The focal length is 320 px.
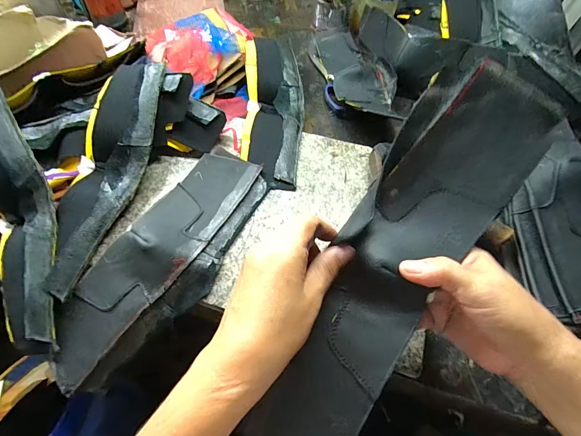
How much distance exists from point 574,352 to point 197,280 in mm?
309

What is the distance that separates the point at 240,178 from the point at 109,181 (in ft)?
0.509

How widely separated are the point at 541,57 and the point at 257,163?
46.8 cm

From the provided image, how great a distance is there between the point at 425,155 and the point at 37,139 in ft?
1.522

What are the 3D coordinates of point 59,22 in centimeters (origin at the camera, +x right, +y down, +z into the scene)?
(-43.5, -36.7, 59.6)

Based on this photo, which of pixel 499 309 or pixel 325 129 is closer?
pixel 499 309

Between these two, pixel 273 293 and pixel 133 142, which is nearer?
pixel 273 293

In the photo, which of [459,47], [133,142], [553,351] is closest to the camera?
[553,351]

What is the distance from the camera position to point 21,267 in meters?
0.342

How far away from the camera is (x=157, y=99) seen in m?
0.404

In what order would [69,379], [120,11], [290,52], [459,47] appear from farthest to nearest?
[120,11] > [290,52] > [459,47] > [69,379]

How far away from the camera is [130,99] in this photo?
1.295 ft

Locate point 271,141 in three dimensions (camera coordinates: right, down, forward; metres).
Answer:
(-0.026, -0.104, 0.433)

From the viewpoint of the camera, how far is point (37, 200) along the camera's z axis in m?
0.364

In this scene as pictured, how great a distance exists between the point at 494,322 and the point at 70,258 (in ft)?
1.290

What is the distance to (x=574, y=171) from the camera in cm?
34.0

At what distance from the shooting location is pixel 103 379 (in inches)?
12.84

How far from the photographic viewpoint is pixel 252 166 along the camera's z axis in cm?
40.7

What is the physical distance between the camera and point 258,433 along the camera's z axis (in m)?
0.240

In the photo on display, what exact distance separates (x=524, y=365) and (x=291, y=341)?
0.156m

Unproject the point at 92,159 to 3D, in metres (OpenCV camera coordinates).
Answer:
(-0.251, -0.074, 0.403)

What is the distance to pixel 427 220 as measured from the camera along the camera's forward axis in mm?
255

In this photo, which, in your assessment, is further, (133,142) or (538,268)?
(133,142)
